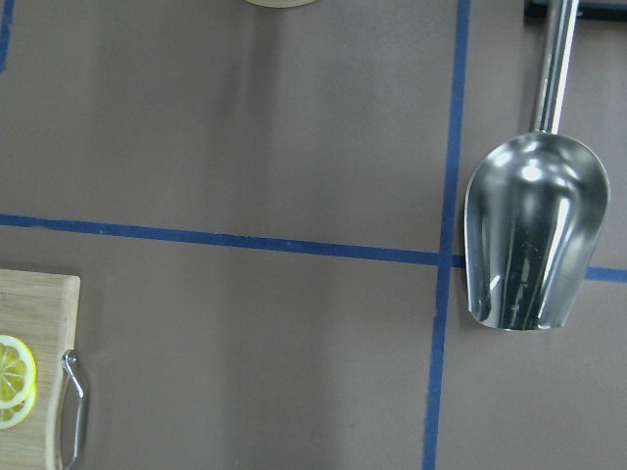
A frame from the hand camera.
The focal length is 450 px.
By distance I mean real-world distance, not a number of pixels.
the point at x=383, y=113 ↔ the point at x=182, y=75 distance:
18cm
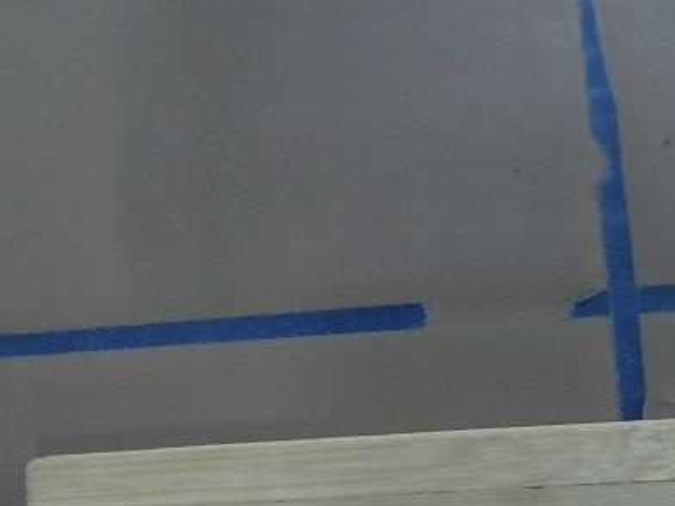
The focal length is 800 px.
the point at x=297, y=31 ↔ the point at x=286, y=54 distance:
1cm
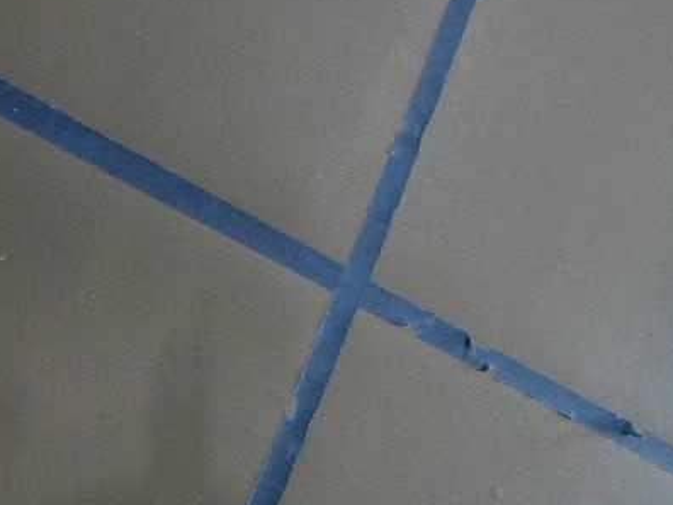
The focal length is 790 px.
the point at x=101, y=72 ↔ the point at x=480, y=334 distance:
15cm
